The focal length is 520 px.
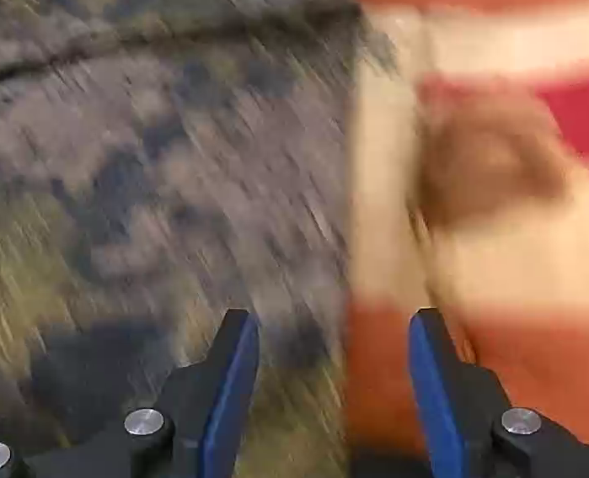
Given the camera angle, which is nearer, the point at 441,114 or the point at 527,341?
the point at 527,341

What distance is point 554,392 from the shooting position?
0.208 metres

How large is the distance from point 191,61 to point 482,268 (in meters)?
0.225

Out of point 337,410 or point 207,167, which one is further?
point 207,167

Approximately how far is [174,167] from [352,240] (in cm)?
10.2

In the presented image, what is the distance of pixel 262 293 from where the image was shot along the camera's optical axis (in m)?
0.212

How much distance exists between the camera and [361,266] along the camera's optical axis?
0.227 m

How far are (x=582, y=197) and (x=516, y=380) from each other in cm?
10.6

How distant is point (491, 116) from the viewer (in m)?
0.298

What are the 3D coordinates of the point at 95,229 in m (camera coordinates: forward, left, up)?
(0.244, 0.099, 0.003)

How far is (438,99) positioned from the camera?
0.322 meters

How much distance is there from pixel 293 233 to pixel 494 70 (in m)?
0.208

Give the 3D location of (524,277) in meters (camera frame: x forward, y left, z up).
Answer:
(0.246, -0.116, -0.021)

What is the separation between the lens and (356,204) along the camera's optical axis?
25.0cm

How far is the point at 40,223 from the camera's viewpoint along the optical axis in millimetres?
253

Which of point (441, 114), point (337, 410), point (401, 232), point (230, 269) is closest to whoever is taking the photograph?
point (337, 410)

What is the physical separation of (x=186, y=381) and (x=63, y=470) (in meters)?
0.030

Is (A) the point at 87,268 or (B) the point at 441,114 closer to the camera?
(A) the point at 87,268

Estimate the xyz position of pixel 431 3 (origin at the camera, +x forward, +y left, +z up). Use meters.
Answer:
(0.371, -0.108, 0.186)

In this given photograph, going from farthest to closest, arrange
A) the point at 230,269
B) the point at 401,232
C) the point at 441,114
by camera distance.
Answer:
1. the point at 441,114
2. the point at 401,232
3. the point at 230,269

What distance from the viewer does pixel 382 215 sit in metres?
0.252

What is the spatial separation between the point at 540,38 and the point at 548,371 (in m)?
0.250

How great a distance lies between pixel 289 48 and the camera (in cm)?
32.2
